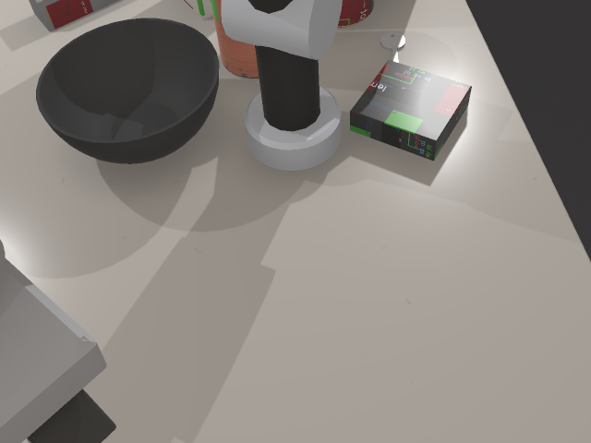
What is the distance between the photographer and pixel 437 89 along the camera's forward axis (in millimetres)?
628

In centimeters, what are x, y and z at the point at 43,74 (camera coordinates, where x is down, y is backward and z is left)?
(-13.2, -61.0, 22.6)

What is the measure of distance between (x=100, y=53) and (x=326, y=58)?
0.22 m

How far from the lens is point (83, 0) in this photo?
75.7 cm

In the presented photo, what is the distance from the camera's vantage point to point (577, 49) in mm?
1775

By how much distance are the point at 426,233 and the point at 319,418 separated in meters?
0.18

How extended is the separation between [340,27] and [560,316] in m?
0.38

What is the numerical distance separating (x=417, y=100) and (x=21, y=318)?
0.44m

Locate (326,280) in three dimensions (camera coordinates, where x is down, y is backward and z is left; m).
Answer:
(0.046, -0.543, -0.024)

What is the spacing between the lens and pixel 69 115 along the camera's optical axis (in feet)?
2.08

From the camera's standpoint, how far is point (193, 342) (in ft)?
1.69

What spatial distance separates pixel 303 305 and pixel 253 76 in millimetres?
263

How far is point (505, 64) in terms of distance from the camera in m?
1.76

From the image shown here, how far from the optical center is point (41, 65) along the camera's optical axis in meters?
0.72

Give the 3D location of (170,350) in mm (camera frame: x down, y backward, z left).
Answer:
(97, -513, 94)

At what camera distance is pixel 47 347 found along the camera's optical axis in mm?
256

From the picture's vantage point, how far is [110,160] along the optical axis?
0.58 metres

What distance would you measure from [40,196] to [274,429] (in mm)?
306
